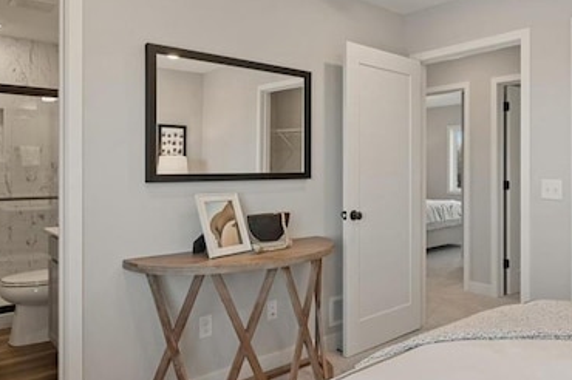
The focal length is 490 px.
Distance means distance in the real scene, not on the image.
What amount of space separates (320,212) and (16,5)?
2486 mm

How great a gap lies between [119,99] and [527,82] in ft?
7.68

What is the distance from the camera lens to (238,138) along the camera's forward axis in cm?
282

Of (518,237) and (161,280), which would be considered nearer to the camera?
(161,280)

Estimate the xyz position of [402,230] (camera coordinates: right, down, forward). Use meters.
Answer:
(0.84, 0.29, 3.44)

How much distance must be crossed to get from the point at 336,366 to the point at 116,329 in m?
1.32

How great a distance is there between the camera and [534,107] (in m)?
2.87

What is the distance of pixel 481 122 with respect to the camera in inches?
182

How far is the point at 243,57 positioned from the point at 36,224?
2.74m

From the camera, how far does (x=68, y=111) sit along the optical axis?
7.25ft

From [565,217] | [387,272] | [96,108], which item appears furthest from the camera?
[387,272]

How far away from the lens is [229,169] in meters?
2.77

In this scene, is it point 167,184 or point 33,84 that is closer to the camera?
point 167,184

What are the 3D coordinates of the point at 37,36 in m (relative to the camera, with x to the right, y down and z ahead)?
(-2.04, -1.28, 4.20)

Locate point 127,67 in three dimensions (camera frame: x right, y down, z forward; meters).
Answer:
(-0.75, -0.59, 2.39)

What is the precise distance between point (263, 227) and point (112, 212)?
0.76m

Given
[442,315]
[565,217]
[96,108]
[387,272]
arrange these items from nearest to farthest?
[96,108], [565,217], [387,272], [442,315]

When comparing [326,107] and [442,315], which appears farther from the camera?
[442,315]

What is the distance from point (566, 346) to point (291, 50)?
2.27 metres

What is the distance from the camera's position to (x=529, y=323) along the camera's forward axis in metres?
1.48

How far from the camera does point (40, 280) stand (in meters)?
3.54

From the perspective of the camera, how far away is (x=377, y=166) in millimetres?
3251

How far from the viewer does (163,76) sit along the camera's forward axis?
2500 mm
